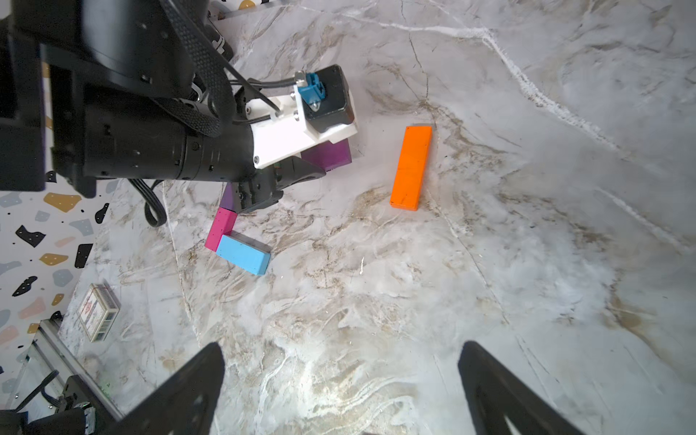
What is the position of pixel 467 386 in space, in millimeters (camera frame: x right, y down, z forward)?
(47, 59, 91)

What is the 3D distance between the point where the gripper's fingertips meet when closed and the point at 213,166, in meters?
0.16

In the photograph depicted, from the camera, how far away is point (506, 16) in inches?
10.94

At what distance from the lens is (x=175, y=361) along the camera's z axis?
35.5cm

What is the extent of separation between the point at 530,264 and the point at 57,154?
341 mm

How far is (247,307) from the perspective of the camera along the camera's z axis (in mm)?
326

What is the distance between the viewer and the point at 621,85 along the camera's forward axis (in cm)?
22.0

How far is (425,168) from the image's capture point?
26.5 centimetres

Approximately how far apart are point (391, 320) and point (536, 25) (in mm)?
332

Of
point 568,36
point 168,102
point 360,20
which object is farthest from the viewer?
point 360,20

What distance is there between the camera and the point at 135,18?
116mm

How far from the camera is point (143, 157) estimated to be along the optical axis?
6.02 inches

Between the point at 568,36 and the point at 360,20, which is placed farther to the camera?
the point at 360,20

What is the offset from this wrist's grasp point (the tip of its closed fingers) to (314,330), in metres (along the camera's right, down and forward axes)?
(-0.034, 0.073, 0.186)

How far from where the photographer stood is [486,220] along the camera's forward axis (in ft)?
0.78

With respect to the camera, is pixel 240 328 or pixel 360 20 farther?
pixel 360 20

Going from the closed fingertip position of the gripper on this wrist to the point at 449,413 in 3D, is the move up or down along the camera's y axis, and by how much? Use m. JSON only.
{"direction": "down", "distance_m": 0.111}

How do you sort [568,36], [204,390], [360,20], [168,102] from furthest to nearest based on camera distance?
1. [360,20]
2. [568,36]
3. [168,102]
4. [204,390]

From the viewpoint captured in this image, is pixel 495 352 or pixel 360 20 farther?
pixel 360 20

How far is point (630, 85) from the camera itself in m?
0.22

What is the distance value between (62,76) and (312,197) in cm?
23.2

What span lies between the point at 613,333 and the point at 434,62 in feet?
0.98

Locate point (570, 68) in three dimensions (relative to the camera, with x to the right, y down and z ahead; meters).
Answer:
(0.224, -0.135, 0.240)

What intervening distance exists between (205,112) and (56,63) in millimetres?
69

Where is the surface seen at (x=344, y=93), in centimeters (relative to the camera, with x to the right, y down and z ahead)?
(0.1, -8.1, 17.2)

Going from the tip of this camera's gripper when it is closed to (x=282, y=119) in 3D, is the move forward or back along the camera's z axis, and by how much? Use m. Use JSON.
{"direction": "forward", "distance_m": 0.102}

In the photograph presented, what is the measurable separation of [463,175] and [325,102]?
0.16 metres
